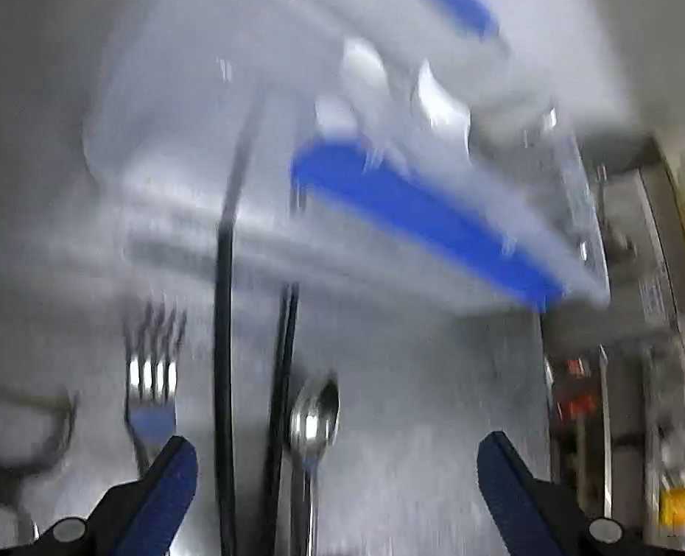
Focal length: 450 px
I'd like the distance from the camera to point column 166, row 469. I'd say 96 mm.
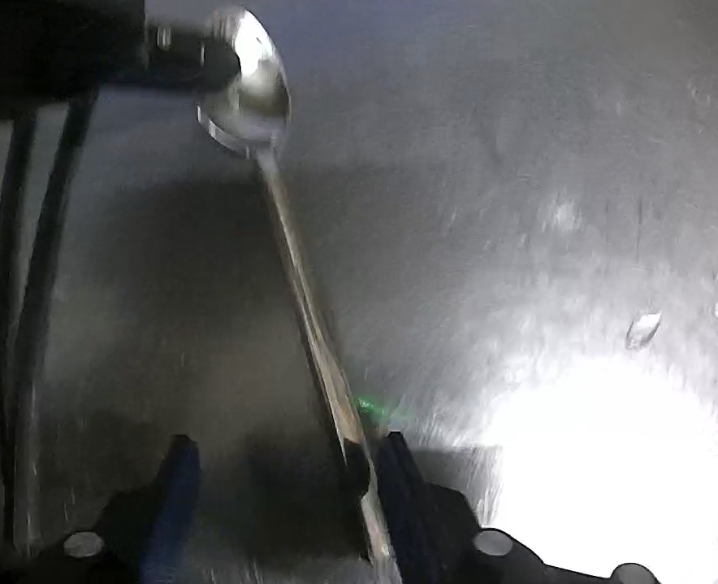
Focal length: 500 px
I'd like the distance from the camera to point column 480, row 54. I'd say 187 mm.
